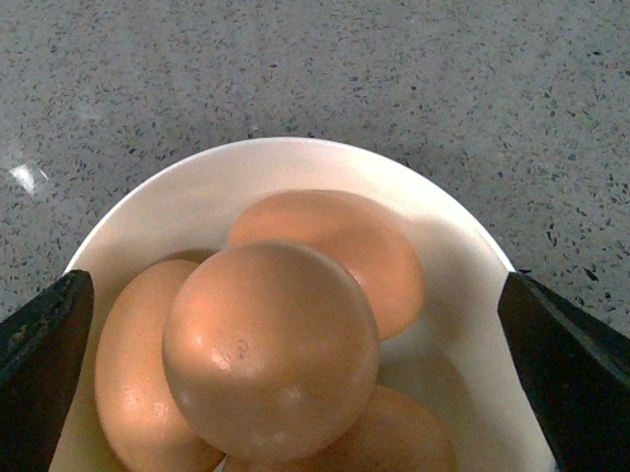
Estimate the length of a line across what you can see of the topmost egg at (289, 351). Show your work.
Physical size ≈ 4.0 cm
Edge pixels: (162, 351), (378, 351)
Size in the image = 378 - 162 = 216 px
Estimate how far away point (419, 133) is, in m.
0.19
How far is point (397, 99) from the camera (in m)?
0.20
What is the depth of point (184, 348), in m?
0.09
